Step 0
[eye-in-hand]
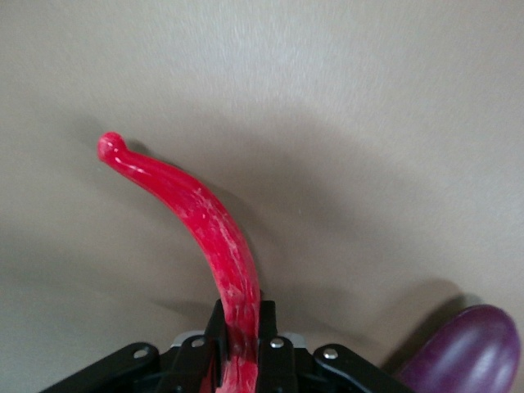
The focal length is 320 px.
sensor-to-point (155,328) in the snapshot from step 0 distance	16.1 cm
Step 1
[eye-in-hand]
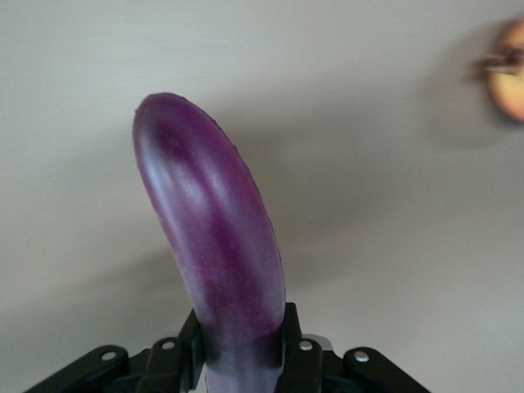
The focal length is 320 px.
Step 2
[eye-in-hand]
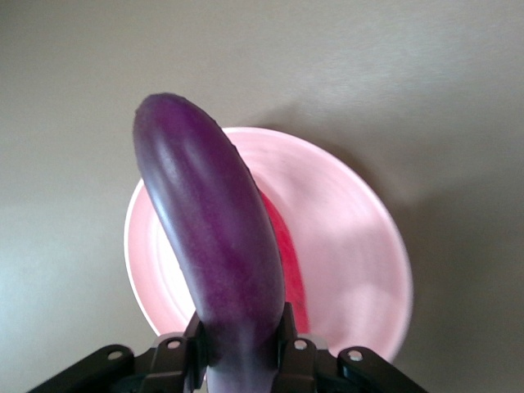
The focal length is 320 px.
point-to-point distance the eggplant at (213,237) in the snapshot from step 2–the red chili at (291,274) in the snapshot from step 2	9.2 cm
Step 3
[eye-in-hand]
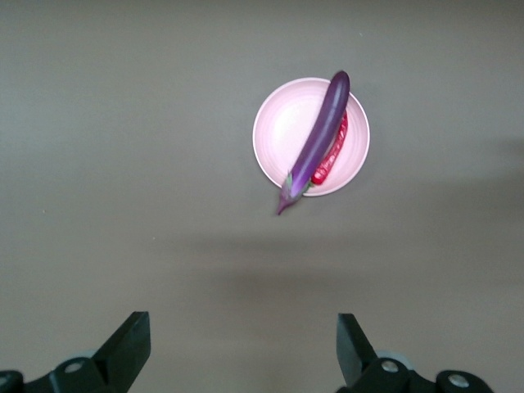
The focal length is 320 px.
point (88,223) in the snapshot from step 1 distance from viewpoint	19.8 cm
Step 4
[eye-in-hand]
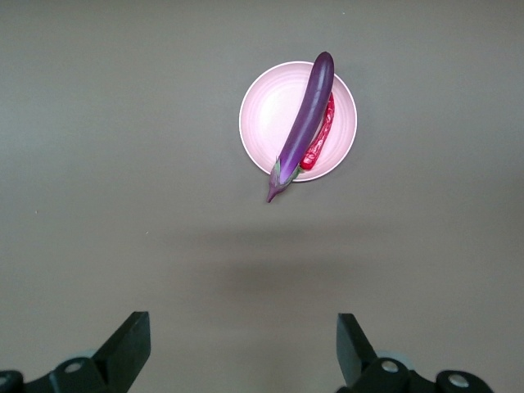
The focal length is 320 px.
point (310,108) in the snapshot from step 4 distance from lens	48.4 cm
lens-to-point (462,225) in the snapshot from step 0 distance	14.8 cm
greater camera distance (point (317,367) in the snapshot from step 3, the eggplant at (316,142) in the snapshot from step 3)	Point (317,367) in the snapshot from step 3
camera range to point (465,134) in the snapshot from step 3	54.0 cm
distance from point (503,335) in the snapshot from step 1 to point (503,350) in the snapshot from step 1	1.9 cm
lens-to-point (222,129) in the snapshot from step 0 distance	13.4 cm
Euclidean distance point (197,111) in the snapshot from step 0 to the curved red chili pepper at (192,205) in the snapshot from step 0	3.9 cm
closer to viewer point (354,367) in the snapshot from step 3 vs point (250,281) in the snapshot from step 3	Point (354,367) in the snapshot from step 3
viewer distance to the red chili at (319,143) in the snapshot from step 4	52.8 cm
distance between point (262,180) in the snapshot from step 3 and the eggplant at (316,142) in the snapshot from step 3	12.6 cm
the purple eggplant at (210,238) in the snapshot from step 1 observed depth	10.7 cm
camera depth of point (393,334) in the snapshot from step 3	58.0 cm
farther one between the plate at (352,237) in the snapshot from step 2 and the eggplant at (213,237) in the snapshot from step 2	The plate
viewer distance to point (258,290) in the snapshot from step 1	11.6 cm
